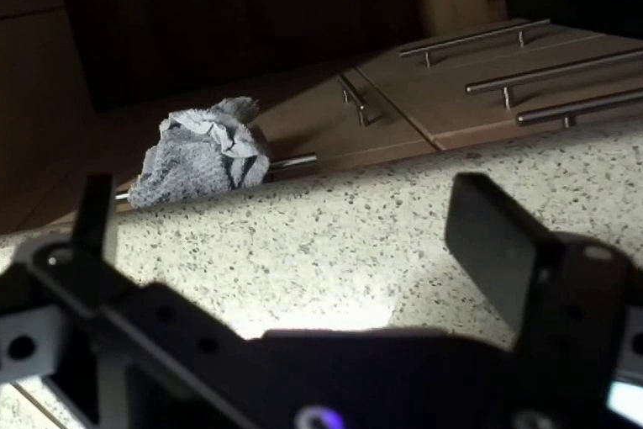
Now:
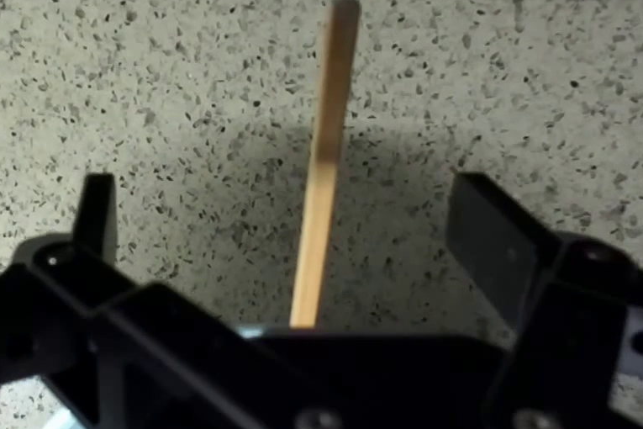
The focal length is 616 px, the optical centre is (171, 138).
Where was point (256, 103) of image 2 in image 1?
hidden
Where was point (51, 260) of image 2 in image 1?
on the gripper
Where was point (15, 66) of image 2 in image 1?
[333, 243]
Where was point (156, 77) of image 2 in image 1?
[420, 233]
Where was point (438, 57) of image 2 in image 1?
[591, 189]
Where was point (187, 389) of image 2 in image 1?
on the gripper
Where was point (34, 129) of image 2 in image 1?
[350, 274]
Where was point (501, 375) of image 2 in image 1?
on the gripper
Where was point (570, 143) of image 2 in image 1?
out of view
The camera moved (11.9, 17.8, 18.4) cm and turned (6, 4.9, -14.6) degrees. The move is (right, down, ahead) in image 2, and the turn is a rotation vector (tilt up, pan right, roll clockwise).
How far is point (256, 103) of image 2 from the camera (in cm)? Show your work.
In image 1: hidden, so can't triangulate
Depth: about 25.7 cm
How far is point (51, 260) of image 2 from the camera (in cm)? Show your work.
In image 1: it moves with the camera, so can't triangulate
Depth: about 11.3 cm
